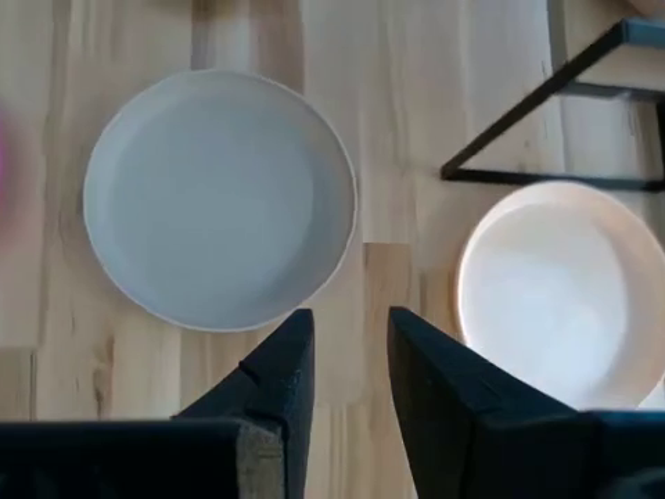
Q: distance from camera to the spot at column 529, row 78? Report lengths in inches. No need to be exact. Answer in a sentence.
A: The spot at column 529, row 78 sits 16 inches from the camera.
Q: distance from camera to the spot at column 57, row 126? Report lengths in inches. No need to be exact. Answer in a sentence.
A: The spot at column 57, row 126 sits 12 inches from the camera.
Q: distance from camera to the spot at column 205, row 345? Report lengths in inches. No need to be exact. Answer in a sentence.
A: The spot at column 205, row 345 sits 12 inches from the camera.
Q: distance from camera to the spot at column 273, row 93? Report lengths in inches. No need to be exact. Answer in a sentence.
A: The spot at column 273, row 93 sits 13 inches from the camera.
Q: distance from camera to the spot at column 255, row 312? Report lengths in inches. No need to be exact. Answer in a sentence.
A: The spot at column 255, row 312 sits 12 inches from the camera.
Q: distance from camera to the spot at column 245, row 74? Report lengths in inches. No need to be exact. Answer in a sentence.
A: The spot at column 245, row 74 sits 13 inches from the camera.
Q: How far from the spot at column 57, row 126 is the spot at column 245, row 74? Report lengths in inches. No need to be exact. Answer in a sentence.
A: The distance of the spot at column 245, row 74 from the spot at column 57, row 126 is about 6 inches.
Q: Report the depth value at the spot at column 524, row 193. Report lengths in inches. No need to be exact. Answer in a sentence.
A: In camera coordinates, the spot at column 524, row 193 has a depth of 14 inches.
